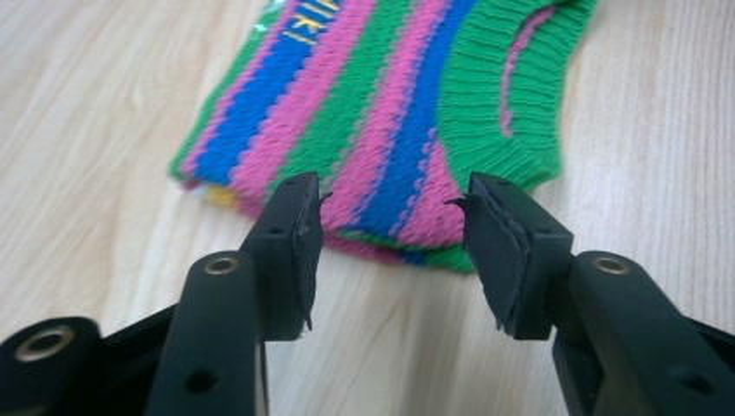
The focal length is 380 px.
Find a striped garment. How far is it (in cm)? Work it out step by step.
Pixel: (390, 94)
Endpoints: (228, 74), (555, 144)
Apparent size = sqrt((555 - 228)^2 + (144 - 74)^2) = 334 px
Physical size ≈ 14.1 cm
Distance = focal length * physical size / apparent size = 380 * 14.1 / 334 = 16.0 cm
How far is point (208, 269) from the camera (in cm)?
7.3
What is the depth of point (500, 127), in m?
0.140
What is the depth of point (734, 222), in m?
0.122
